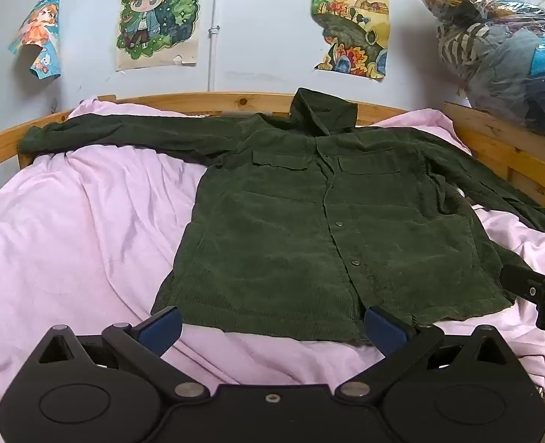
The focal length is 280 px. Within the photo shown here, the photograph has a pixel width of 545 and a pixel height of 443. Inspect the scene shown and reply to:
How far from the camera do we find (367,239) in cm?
43.1

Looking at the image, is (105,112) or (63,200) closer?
(63,200)

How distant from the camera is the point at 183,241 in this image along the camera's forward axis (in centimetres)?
38.8

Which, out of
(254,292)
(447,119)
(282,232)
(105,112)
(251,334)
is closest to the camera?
(251,334)

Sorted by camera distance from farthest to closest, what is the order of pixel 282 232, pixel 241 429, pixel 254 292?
pixel 282 232, pixel 254 292, pixel 241 429

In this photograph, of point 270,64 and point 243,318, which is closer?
point 243,318

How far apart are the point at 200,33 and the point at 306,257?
736 millimetres

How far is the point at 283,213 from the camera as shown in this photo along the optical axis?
1.595ft

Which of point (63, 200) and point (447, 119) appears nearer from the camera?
point (63, 200)

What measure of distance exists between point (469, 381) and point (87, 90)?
1033mm

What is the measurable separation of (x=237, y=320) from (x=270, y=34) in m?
0.800

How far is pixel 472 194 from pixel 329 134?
39.3cm

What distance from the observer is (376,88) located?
815mm

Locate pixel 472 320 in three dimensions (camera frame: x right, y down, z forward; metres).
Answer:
(0.266, 0.126, 0.288)

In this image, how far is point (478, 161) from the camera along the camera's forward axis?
0.554 metres

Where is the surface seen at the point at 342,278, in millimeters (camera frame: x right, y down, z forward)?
(88, 71, 339)

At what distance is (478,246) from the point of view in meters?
0.383

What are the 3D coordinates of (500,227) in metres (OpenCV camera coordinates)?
(0.429, 0.004, 0.401)

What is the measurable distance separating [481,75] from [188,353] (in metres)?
0.860

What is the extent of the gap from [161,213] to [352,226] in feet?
1.074

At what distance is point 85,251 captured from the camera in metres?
0.300

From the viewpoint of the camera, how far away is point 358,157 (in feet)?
2.133

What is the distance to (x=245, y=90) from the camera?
790 millimetres
